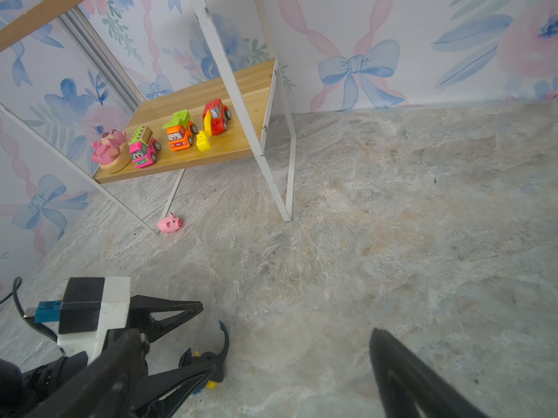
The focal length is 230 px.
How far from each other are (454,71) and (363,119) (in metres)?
0.151

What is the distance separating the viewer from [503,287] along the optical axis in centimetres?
28.0

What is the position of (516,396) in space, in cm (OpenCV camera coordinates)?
(21.2, 15.7, 23.4)

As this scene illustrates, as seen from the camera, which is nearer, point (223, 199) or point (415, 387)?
point (415, 387)

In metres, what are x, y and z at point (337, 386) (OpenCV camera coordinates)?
(0.063, 0.183, 0.266)

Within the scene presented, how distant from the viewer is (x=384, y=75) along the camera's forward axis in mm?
465

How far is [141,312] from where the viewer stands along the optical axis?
0.250m

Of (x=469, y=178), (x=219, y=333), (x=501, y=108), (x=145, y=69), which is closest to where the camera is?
(x=219, y=333)

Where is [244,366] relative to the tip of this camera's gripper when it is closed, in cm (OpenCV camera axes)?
(-3.5, 13.9, 20.4)

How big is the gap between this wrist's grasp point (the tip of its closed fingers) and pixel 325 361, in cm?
23.0

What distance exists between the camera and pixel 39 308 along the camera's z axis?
0.162 m

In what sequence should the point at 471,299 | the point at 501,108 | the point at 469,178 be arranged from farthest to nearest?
the point at 501,108 > the point at 469,178 > the point at 471,299

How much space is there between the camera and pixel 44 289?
475 millimetres

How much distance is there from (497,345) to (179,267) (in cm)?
42.6

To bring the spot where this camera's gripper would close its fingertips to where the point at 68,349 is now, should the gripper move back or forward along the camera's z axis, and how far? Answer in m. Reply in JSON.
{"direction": "forward", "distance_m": 0.077}

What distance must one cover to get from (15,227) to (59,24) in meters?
0.507

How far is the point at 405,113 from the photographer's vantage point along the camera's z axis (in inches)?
18.19

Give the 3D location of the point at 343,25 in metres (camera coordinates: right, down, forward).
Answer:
(0.110, -0.302, 0.423)

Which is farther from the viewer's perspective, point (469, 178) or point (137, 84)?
point (137, 84)

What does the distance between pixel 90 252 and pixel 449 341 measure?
0.657 metres

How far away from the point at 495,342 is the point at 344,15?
1.550 feet

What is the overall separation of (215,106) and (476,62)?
0.426 metres

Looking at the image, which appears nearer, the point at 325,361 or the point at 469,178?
the point at 325,361

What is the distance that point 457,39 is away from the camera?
395mm

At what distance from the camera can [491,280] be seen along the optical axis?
0.939 ft

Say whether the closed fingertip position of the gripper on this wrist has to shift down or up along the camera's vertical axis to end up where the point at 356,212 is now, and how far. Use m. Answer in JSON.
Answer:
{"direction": "up", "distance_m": 0.045}

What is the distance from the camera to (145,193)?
56.2 cm
